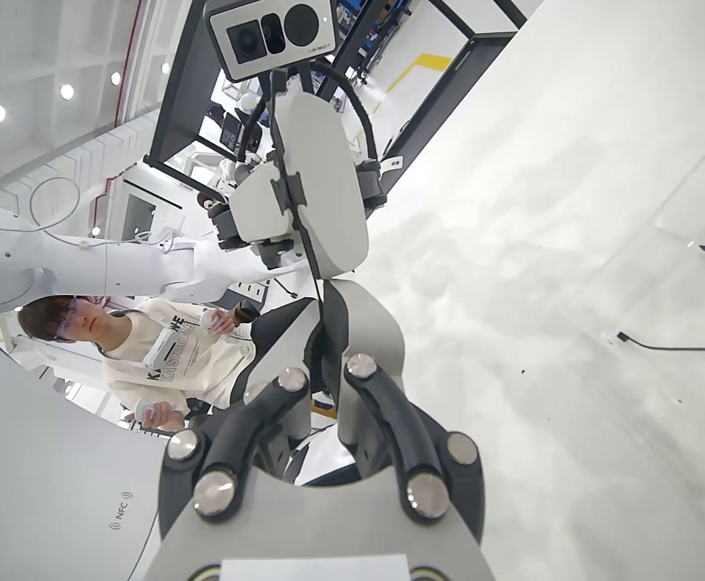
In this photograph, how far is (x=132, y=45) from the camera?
9.553 ft

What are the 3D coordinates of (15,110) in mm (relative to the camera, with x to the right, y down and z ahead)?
(-3062, -1642, 2116)

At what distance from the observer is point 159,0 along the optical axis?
2728 mm

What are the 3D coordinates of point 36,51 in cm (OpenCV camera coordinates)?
(-279.8, -213.2, 202.4)

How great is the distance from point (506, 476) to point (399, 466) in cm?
16.1

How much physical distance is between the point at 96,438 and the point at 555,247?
499 mm

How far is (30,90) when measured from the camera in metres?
2.167

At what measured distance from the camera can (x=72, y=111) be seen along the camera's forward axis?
274.8 centimetres

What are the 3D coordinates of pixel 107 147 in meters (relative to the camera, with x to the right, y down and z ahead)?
(-2.820, -1.626, 2.968)

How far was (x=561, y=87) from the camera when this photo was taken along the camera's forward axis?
0.257m

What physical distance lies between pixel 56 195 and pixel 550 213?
13.430 ft

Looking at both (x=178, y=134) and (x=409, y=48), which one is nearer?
(x=178, y=134)

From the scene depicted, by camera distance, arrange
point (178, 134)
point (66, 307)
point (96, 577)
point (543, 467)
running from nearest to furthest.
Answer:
point (543, 467), point (96, 577), point (178, 134), point (66, 307)

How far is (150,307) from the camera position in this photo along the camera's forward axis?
994mm

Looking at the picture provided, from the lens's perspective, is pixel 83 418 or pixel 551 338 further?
pixel 83 418

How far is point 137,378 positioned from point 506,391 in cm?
107.7

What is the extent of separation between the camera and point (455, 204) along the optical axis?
1.060ft

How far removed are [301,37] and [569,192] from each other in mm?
209

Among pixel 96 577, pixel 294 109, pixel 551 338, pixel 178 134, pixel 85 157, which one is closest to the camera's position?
pixel 294 109

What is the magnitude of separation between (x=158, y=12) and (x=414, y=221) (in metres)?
4.518

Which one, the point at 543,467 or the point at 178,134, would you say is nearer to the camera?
the point at 543,467

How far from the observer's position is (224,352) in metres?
1.006

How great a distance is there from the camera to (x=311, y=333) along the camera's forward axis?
3.95 inches
